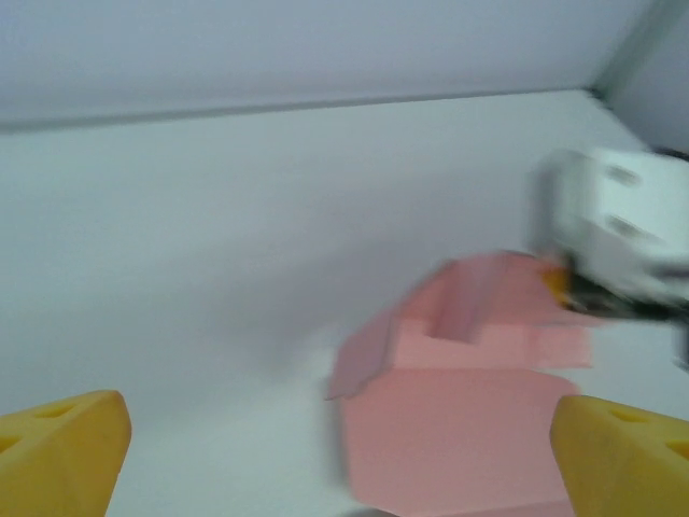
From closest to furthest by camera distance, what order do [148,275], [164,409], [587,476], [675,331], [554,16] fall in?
[587,476] < [164,409] < [148,275] < [675,331] < [554,16]

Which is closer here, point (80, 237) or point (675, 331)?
point (80, 237)

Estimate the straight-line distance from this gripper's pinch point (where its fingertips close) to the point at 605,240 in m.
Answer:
0.122

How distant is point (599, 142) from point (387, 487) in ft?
1.809

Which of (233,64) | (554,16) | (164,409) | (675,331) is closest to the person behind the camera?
(164,409)

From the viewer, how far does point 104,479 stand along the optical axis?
85 mm

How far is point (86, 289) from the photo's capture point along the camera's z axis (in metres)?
0.324

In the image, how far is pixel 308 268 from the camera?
37.5 cm

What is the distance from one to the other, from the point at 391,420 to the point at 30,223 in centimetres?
33.2

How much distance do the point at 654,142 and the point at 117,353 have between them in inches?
30.97

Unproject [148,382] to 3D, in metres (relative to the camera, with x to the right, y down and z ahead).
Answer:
(-0.135, 0.087, 0.294)

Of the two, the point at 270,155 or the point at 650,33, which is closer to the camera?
the point at 270,155

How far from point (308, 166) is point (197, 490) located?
313 millimetres

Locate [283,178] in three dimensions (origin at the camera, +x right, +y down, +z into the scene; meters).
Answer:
(-0.059, -0.082, 0.433)

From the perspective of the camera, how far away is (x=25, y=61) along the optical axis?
414 millimetres

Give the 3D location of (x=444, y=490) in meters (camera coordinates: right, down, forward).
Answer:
(0.071, 0.158, 0.286)

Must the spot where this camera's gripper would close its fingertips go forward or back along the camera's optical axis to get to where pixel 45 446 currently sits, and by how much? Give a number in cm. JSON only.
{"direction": "back", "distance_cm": 2.4}

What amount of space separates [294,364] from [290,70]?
0.375m

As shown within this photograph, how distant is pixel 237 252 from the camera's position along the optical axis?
0.370 m

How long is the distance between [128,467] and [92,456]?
22.1 cm

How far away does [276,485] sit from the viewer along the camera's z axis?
27.2 cm

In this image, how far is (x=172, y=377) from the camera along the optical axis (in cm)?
29.9

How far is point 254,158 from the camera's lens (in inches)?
17.38

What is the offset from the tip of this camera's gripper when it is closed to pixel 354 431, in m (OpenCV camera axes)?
(0.008, 0.088, 0.207)

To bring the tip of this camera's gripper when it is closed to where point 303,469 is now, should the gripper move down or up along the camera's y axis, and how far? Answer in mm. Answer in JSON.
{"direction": "down", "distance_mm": 106}

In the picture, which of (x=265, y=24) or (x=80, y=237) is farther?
(x=265, y=24)

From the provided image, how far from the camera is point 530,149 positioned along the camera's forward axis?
0.546m
